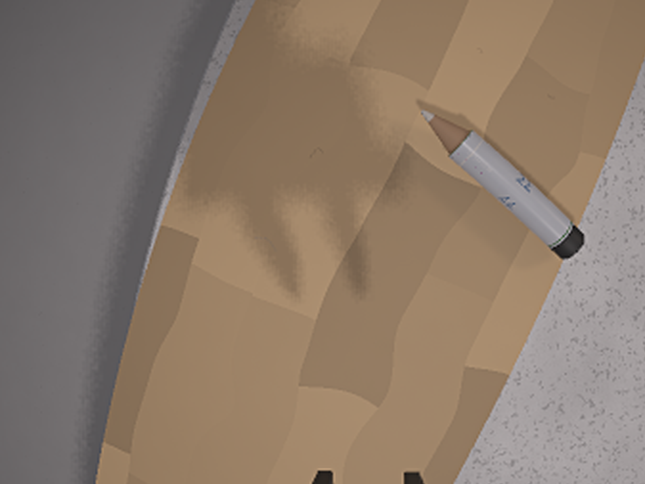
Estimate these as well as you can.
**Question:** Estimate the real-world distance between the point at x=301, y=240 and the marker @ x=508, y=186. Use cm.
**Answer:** 10.4 cm.

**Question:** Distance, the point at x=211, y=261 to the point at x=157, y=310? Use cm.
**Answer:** 4.1 cm.

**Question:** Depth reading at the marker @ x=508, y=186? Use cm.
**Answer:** 23.3 cm.

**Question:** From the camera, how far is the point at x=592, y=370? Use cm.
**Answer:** 25.4 cm.

